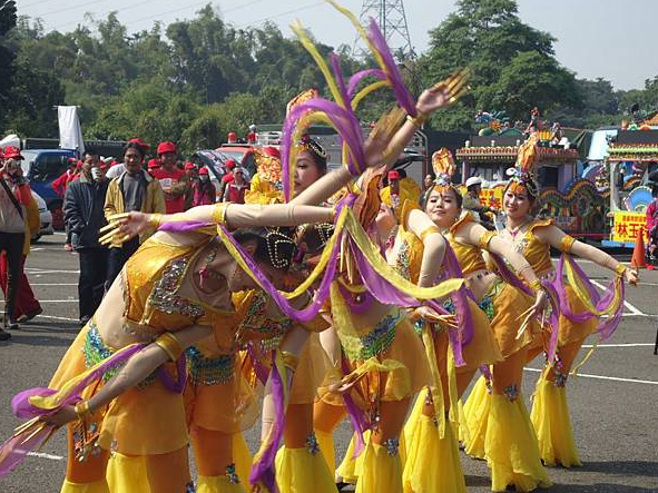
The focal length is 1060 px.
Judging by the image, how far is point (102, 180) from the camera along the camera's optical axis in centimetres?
1098

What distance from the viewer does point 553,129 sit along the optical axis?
27.2m

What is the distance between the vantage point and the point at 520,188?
6.88m

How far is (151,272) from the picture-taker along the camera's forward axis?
3916 millimetres

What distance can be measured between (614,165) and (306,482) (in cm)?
2005

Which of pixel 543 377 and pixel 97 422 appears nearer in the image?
pixel 97 422

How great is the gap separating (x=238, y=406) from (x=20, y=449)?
0.94 metres

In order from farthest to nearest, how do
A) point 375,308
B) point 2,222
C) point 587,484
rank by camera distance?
point 2,222
point 587,484
point 375,308

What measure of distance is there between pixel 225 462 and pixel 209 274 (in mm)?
930

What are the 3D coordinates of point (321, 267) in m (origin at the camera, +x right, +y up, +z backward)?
(-0.03, -0.08, -3.87)

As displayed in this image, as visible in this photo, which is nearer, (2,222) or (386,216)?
(386,216)

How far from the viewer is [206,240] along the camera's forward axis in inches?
156

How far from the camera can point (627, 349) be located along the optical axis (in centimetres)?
1093

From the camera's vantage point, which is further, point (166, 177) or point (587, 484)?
point (166, 177)

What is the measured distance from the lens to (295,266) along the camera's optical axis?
4.60 meters

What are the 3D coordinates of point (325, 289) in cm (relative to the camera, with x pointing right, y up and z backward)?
(-1, -16, -391)

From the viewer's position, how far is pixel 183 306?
3957 millimetres

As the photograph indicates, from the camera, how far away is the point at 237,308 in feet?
14.2

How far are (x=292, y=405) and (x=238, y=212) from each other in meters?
1.38

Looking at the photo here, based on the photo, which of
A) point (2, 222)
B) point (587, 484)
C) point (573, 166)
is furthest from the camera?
point (573, 166)

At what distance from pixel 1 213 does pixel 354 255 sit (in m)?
7.39

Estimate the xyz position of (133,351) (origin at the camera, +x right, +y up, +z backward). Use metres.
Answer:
(-0.74, -0.40, -4.00)

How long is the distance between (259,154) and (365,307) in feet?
3.02
